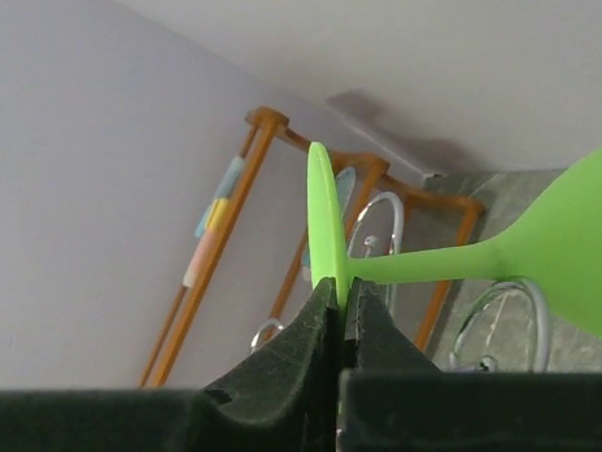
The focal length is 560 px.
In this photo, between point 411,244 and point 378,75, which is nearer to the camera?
point 378,75

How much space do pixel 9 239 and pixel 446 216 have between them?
22.26 inches

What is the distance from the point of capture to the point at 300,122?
841mm

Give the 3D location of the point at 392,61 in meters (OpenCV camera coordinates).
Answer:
(0.098, -0.174, 0.585)

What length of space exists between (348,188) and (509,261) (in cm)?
60.2

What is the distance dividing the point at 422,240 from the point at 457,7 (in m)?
0.430

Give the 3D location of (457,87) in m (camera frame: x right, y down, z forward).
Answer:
(0.165, -0.145, 0.573)

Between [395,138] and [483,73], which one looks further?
[395,138]

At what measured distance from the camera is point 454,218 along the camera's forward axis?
75.8 centimetres

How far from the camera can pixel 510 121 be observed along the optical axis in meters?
0.587

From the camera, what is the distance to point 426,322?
2.367ft

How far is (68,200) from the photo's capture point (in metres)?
0.761

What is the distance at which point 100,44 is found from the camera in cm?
76.3

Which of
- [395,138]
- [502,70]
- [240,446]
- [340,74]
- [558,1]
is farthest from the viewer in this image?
[395,138]

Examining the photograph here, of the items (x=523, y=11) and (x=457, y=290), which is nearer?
(x=523, y=11)

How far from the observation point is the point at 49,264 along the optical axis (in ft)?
2.491

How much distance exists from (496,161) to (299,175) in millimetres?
289

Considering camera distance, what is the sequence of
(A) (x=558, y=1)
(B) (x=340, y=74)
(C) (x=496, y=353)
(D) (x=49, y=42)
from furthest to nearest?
(D) (x=49, y=42) → (B) (x=340, y=74) → (C) (x=496, y=353) → (A) (x=558, y=1)

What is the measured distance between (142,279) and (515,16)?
0.586 m

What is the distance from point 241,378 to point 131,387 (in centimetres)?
77.1

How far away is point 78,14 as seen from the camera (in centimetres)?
75.3

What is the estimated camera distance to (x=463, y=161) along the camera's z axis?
2.552ft

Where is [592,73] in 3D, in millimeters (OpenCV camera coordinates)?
(236, -124, 428)
